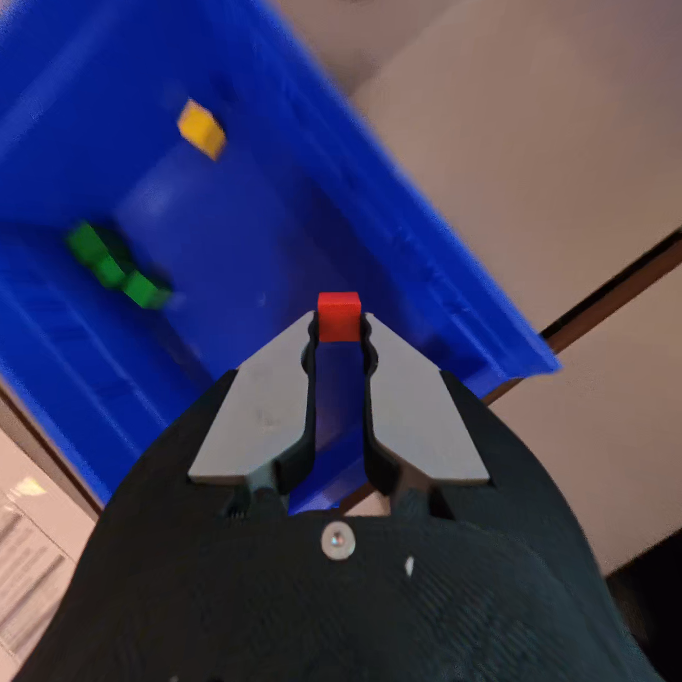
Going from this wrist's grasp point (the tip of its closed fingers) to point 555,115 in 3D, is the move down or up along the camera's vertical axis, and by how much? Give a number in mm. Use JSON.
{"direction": "up", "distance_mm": 145}

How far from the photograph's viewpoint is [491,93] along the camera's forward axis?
20.6cm

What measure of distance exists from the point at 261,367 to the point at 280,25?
14.0cm

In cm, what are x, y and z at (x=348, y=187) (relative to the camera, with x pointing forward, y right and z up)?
(16.9, 0.4, 9.1)

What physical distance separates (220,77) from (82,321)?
19.5 cm

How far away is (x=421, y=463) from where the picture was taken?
2.62 inches

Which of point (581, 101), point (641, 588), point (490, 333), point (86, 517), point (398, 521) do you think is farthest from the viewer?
point (641, 588)

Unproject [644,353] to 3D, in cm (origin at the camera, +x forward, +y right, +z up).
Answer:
(20.9, 22.2, -0.9)

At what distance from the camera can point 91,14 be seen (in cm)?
14.4

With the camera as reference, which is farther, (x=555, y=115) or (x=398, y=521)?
(x=555, y=115)

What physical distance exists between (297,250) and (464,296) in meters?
0.14

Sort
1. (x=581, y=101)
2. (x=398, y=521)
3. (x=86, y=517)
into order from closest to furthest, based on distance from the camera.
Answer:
(x=398, y=521)
(x=581, y=101)
(x=86, y=517)

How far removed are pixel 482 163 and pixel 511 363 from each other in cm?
15.6

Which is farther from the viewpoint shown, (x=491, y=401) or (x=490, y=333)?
(x=491, y=401)

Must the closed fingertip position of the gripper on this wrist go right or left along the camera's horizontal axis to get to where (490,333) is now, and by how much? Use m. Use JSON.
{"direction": "right", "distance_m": 0.075}

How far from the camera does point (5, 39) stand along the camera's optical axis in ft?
0.44

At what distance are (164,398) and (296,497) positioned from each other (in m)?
0.12

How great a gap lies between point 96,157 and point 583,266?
350 mm

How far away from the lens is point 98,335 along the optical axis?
7.77 inches

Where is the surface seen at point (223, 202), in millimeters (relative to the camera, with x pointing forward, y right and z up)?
(229, -94, 111)

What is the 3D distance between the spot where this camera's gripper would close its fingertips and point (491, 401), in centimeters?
15.2

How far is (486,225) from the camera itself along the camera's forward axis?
0.702ft

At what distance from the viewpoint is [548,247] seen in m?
0.21

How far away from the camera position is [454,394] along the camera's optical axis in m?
0.09

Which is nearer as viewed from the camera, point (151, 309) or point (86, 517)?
point (151, 309)

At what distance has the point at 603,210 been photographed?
0.20 m

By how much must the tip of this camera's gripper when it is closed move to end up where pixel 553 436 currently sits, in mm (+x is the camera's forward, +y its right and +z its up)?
(67, 164, -88)
